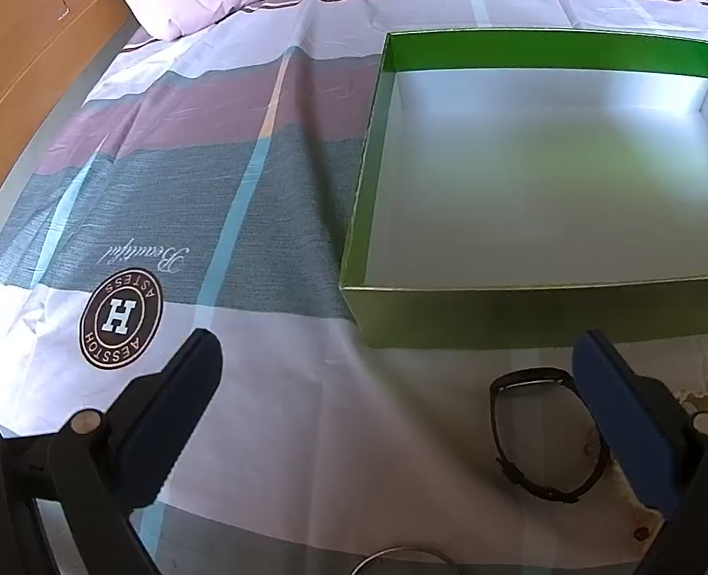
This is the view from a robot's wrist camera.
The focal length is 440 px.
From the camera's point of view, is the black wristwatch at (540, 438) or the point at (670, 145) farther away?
The point at (670, 145).
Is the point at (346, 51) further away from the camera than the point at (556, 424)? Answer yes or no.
Yes.
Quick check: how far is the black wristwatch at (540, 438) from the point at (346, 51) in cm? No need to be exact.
38 centimeters.
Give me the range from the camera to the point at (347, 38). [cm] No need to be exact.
40 centimeters.
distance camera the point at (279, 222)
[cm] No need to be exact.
30 centimeters.
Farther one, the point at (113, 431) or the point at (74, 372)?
The point at (74, 372).
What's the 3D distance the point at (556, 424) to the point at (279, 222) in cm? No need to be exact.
22 centimeters.
